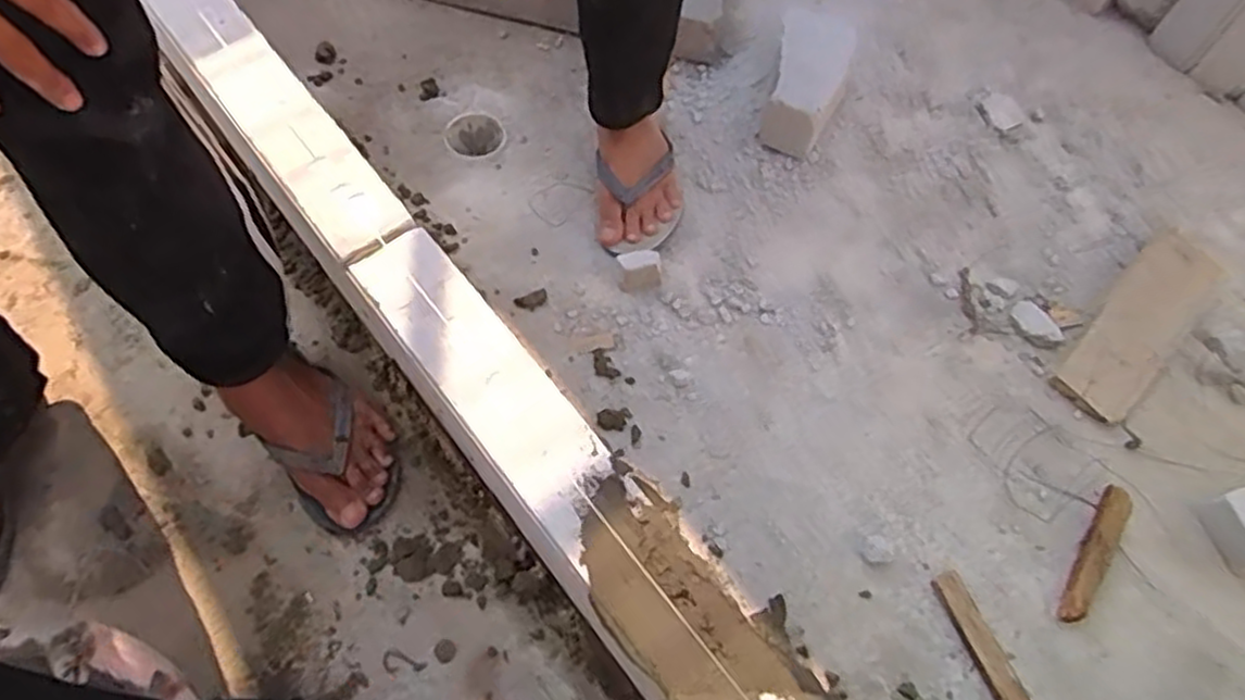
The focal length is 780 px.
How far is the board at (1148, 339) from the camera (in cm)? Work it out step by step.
Opposite edges: (1199, 245), (1078, 405)
True size ≈ 23.5 cm
Apparent size = √((1199 - 1078)² + (405 - 245)²) = 201 px
Depth = focal length · true size / apparent size = 780 · 23.5 / 201 = 91.2 cm
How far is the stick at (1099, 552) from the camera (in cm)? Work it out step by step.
Opposite edges: (1123, 489), (1065, 622)
True size ≈ 14.6 cm
Apparent size = √((1123 - 1065)² + (622 - 489)²) = 145 px
Depth = focal length · true size / apparent size = 780 · 14.6 / 145 = 78.5 cm
